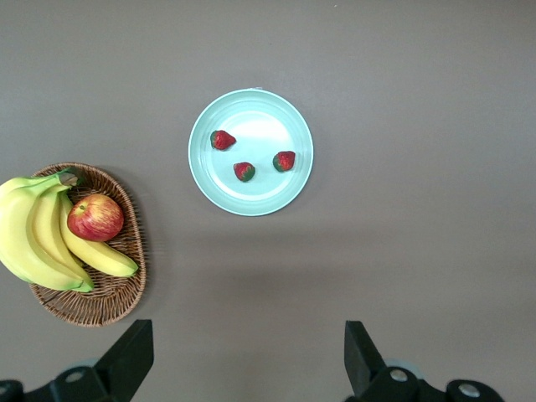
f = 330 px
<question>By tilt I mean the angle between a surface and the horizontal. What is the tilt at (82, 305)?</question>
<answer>around 31°</answer>
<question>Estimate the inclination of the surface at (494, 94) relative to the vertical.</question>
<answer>around 90°</answer>
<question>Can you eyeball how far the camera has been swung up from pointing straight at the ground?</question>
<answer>around 7°</answer>
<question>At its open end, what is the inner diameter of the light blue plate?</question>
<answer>around 0.187 m</answer>
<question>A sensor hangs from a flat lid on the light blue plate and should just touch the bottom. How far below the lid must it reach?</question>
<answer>around 0.016 m</answer>
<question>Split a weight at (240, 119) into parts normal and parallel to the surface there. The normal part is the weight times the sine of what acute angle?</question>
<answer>around 87°</answer>
